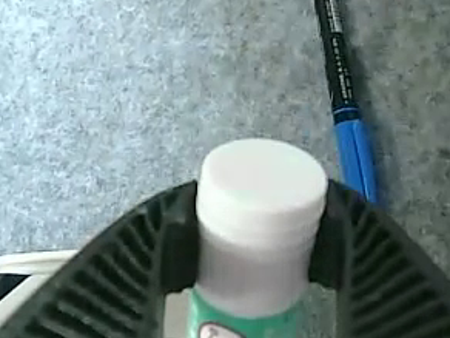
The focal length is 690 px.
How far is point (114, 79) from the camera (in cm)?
36.2
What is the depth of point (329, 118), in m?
0.296
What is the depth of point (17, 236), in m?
0.369
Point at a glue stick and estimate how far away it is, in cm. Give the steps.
Position in the image: (261, 187)
Opposite edges: (191, 297), (298, 307)
Size in the image = sqrt((298 - 191)^2 + (307 - 297)^2) = 107 px
Real size ≈ 1.9 cm
Depth = focal length * real size / size in the image = 690 * 1.9 / 107 = 12.3 cm
